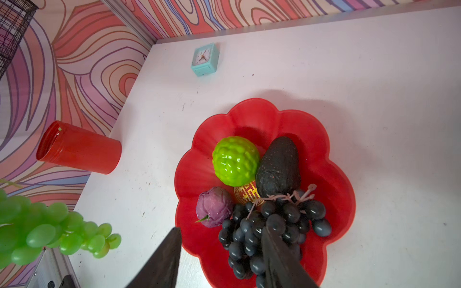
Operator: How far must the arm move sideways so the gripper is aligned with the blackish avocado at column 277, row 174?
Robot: Right by 7 cm
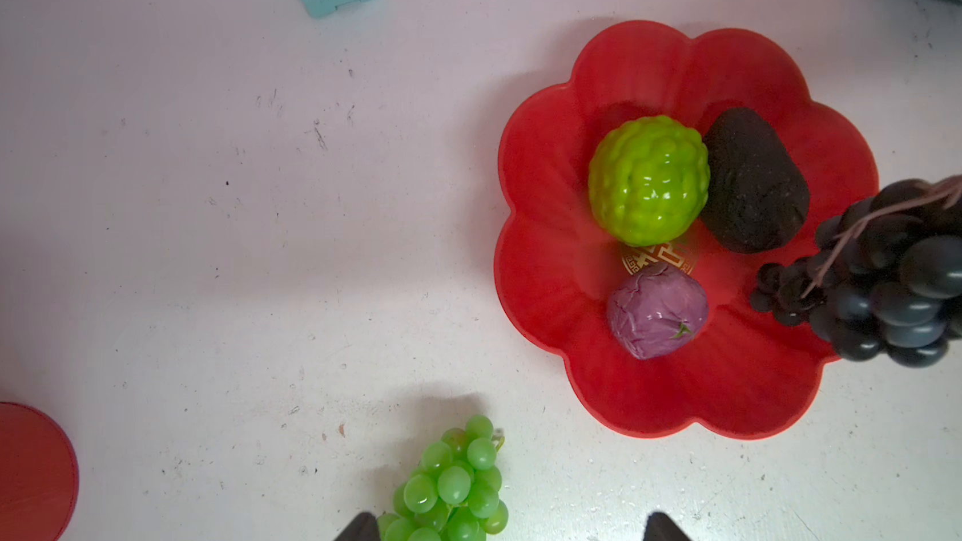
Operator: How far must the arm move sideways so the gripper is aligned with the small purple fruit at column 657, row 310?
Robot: Right by 9 cm
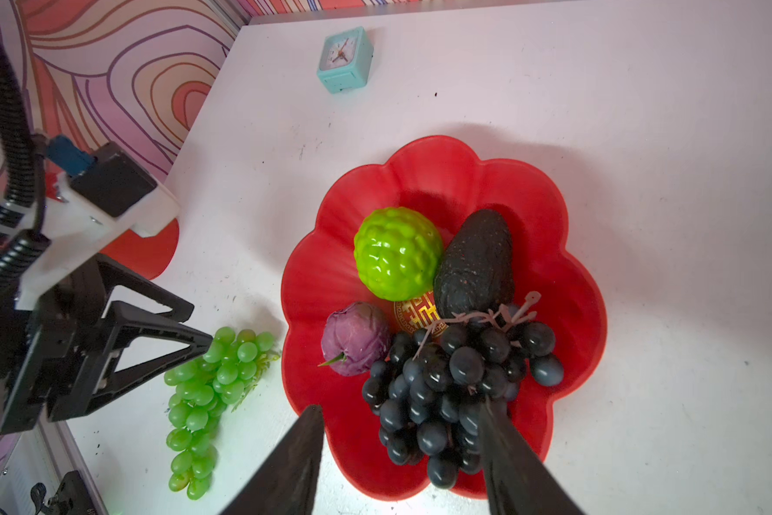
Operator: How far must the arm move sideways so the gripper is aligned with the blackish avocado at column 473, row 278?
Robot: Right by 5 cm
